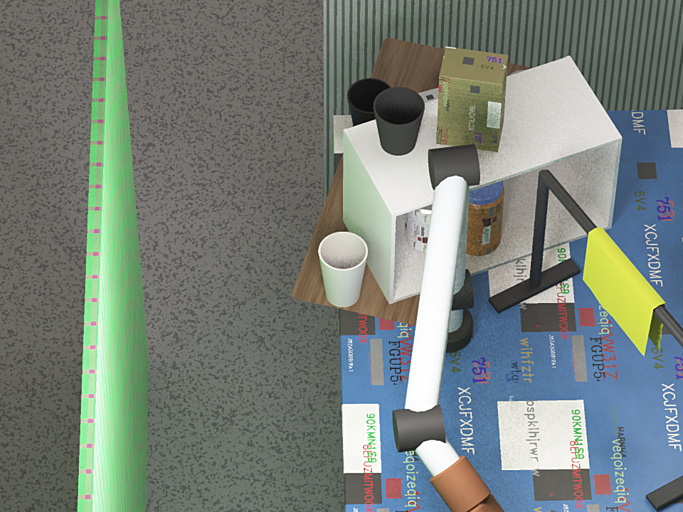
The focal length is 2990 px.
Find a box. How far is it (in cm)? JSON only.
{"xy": [472, 98], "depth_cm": 466.2}
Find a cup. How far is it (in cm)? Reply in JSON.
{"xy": [398, 119], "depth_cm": 476.5}
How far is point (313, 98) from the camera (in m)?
6.095
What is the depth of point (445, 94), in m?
4.666
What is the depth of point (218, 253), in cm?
584.8
